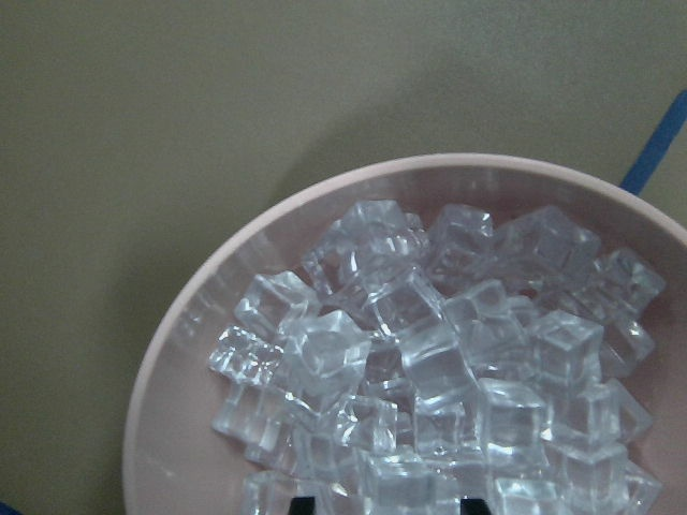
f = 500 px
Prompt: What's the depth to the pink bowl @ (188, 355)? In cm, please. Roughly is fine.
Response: It's 17 cm away.

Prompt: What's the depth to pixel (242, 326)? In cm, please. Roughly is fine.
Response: It's 19 cm away.

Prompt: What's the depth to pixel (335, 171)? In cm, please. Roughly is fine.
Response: It's 23 cm away.

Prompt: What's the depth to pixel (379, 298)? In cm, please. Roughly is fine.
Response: It's 18 cm away.

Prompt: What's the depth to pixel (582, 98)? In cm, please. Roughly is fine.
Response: It's 23 cm away.

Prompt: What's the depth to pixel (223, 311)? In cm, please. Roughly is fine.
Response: It's 18 cm away.

